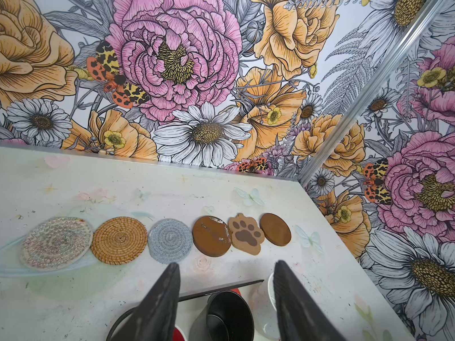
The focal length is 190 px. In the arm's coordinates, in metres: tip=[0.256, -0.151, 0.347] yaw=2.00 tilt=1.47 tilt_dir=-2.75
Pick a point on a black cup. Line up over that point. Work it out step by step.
Black cup: pixel (228, 313)
Going straight down, the gripper lands: below the image
Error right in the image ≈ 0.121 m
Error up in the image ≈ 0.105 m
Image right, in the arm's axes = (cos(yaw), sin(yaw)) = (cos(2.00), sin(2.00)) = (-0.416, 0.909)
Image up, in the arm's axes = (-sin(yaw), cos(yaw)) = (-0.909, -0.416)
Move = error right × image right + error up × image up = 0.121 × (-0.416, 0.909) + 0.105 × (-0.909, -0.416) = (-0.146, 0.066) m
Goal = tip + move = (0.256, -0.151) + (-0.146, 0.066) = (0.110, -0.085) m
Length of the move = √((-0.146)² + 0.066²) = 0.160 m
Lined up to begin with (within 0.02 m)? 0.160 ≥ 0.02, so no
